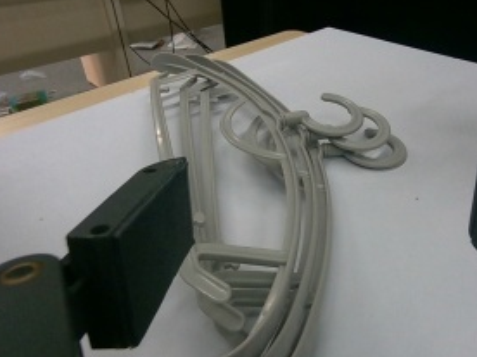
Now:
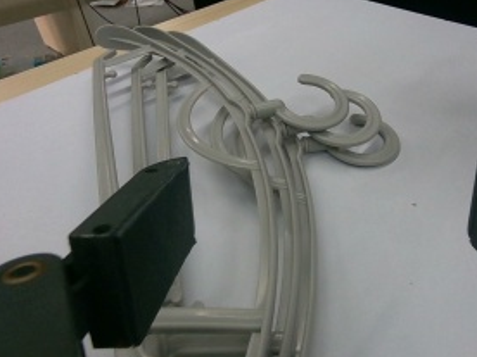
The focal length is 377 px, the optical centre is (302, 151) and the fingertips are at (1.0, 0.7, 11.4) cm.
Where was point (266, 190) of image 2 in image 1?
[293, 177]
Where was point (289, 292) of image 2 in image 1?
[309, 252]
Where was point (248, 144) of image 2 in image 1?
[278, 143]
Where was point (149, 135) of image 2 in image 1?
[195, 139]
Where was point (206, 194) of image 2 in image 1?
[240, 183]
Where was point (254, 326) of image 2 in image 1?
[281, 261]
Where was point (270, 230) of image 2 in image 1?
[294, 206]
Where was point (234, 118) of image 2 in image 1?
[266, 124]
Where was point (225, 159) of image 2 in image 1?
[261, 152]
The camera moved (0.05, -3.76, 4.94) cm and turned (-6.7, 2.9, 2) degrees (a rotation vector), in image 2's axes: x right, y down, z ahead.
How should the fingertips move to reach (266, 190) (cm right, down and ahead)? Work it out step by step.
Match in image 1: (293, 177)
Lens distortion: small
Without the rotation = (293, 177) rotated by (6.7, -2.9, -2) degrees = (274, 134)
Shift in y = 134 - 190 = -56 px
Pixels from centre = 134 - 151 = -17 px
Depth = (focal length × move down - pixels from centre × move ahead) / shift = (377 × (-3.76) - (-17) × 4.94) / (-56) = (-1417.52 - (-83.98)) / (-56) = -1333.54 / (-56) = 23.8 cm
Right of the camera = (x - centre x) × depth / focal length = (266 - 302) × 23.8 / 377 = -2.3 cm
Down from the camera = (y - centre y) × depth / focal length = (190 - 151) × 23.8 / 377 = 2.5 cm
Offset = (right, down, depth) - fingertips = (-2.3, 2.5, 23.8) - (1.0, 0.7, 11.4) = (-3.3, 1.8, 12.4) cm
Between the fingers? no
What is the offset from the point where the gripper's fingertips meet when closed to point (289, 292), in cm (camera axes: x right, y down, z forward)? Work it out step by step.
Match in image 1: (309, 252)
Lens distortion: small
Without the rotation = (309, 252) rotated by (6.7, -2.9, -2) degrees = (293, 206)
Shift in y = 206 - 292 = -86 px
Pixels from centre = 206 - 151 = 55 px
Depth = (focal length × move down - pixels from centre × move ahead) / shift = (377 × (-3.76) - 55 × 4.94) / (-86) = (-1417.52 - 271.7) / (-86) = -1689.22 / (-86) = 19.6 cm
Right of the camera = (x - centre x) × depth / focal length = (289 - 302) × 19.6 / 377 = -0.7 cm
Down from the camera = (y - centre y) × depth / focal length = (292 - 151) × 19.6 / 377 = 7.3 cm
Offset = (right, down, depth) - fingertips = (-0.7, 7.3, 19.6) - (1.0, 0.7, 11.4) = (-1.7, 6.6, 8.2) cm
Between the fingers? no
